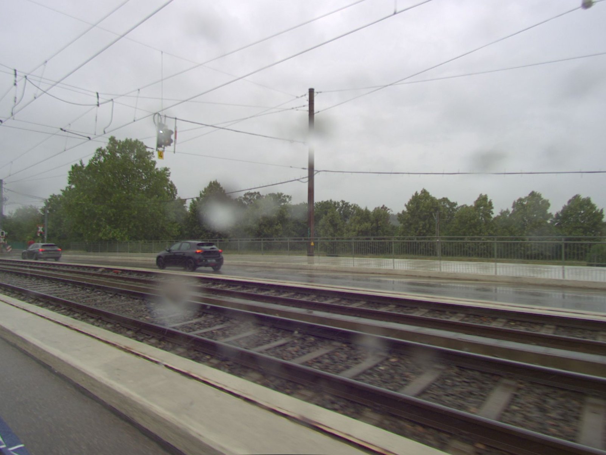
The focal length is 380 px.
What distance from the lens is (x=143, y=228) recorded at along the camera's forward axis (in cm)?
5013

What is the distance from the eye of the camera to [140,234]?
45.5m

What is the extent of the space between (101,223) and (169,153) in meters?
31.0

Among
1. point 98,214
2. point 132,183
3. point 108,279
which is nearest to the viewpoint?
point 108,279

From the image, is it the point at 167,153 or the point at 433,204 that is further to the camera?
the point at 433,204

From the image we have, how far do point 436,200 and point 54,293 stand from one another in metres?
64.1

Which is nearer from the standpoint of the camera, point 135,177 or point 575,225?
point 135,177

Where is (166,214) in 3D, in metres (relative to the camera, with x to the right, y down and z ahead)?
(-18.51, -1.70, 50.27)

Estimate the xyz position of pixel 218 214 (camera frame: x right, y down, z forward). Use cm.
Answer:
(-1432, -206, 6324)

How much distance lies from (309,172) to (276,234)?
1523 inches

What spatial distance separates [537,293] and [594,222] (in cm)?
6737

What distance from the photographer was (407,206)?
66920 mm

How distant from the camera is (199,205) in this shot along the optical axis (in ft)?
210

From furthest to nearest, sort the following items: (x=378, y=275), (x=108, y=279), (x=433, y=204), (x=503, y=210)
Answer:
(x=503, y=210), (x=433, y=204), (x=378, y=275), (x=108, y=279)

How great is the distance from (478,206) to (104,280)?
217 ft

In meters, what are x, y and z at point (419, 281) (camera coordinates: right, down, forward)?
(4.76, 2.15, 15.82)

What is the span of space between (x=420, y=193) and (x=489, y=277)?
55408mm

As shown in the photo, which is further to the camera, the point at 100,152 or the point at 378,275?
the point at 100,152

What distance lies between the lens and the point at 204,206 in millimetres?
62037

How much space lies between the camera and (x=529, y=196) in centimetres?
6787

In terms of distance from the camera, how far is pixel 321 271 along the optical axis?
18848 mm

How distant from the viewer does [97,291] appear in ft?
32.7

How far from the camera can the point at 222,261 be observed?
16608mm
